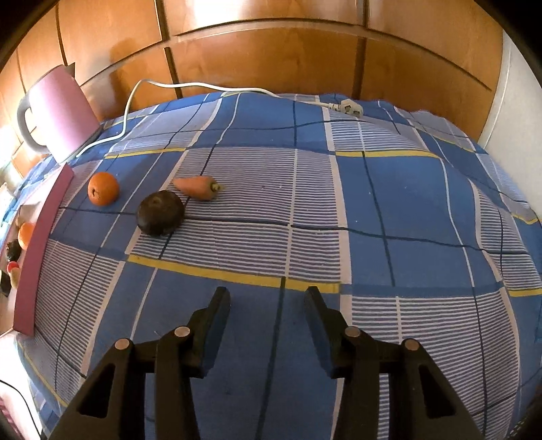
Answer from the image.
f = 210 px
Camera distance of pixel (x=278, y=319)? -> 117 millimetres.
closer one? pixel (x=329, y=398) / pixel (x=336, y=258) -> Pixel (x=329, y=398).
please estimate depth for pixel (x=442, y=266) -> 127 millimetres.
Pixel (x=104, y=349) to pixel (x=442, y=266), how far? -> 271 millimetres.
